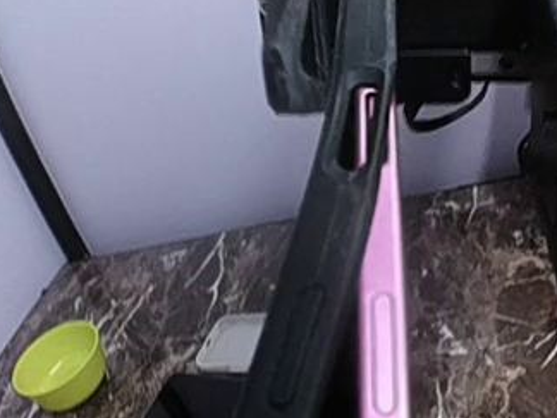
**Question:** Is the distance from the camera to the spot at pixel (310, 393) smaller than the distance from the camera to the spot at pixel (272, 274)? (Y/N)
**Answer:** Y

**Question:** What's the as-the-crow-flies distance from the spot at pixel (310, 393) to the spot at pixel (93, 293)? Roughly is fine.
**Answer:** 775 mm

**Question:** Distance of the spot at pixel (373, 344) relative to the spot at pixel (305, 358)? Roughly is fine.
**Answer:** 10 mm

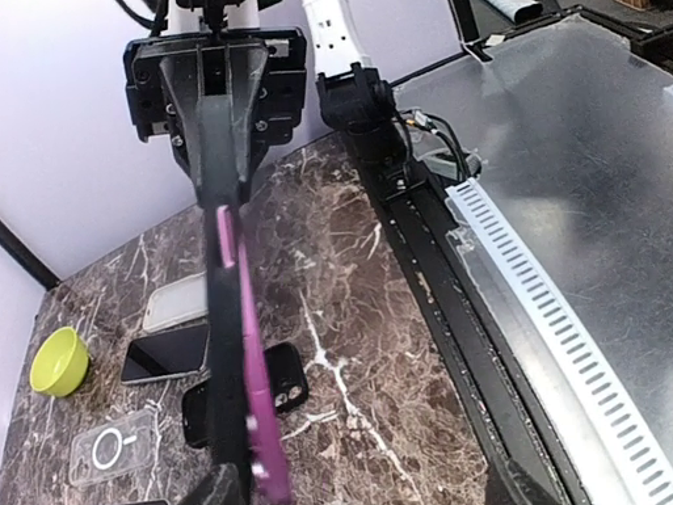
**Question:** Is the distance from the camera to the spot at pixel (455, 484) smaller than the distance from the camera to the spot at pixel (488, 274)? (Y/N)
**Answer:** Y

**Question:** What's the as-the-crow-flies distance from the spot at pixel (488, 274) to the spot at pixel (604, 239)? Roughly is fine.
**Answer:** 127 mm

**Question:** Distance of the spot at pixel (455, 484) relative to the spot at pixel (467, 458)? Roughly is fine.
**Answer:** 24 mm

